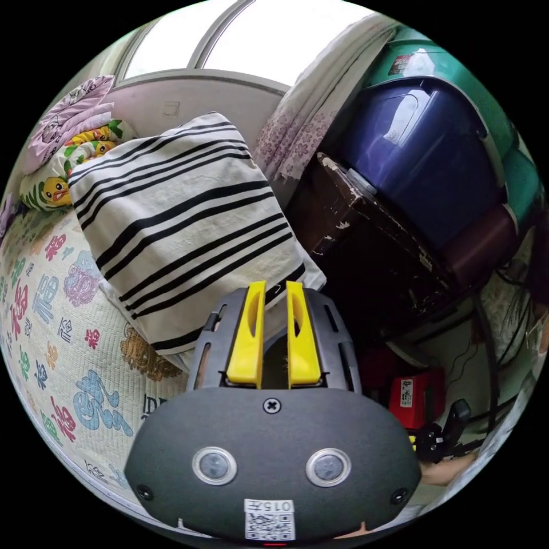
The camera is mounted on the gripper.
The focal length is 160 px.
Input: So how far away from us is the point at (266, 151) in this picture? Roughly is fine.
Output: 50 centimetres
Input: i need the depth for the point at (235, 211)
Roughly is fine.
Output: 19 centimetres
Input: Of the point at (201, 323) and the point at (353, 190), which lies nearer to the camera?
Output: the point at (201, 323)
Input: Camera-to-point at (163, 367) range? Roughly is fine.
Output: 25 centimetres
